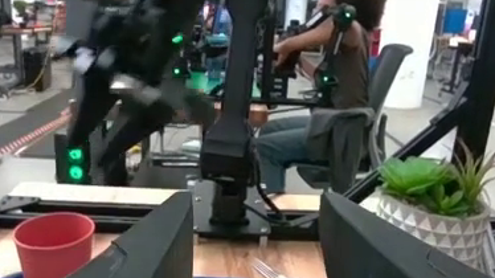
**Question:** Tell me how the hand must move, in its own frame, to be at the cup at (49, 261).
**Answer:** Left 18.5 centimetres; down 19.8 centimetres; forward 25.4 centimetres

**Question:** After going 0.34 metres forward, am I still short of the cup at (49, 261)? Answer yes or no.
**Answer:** No

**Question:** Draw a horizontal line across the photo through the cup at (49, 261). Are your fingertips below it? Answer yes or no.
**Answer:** No

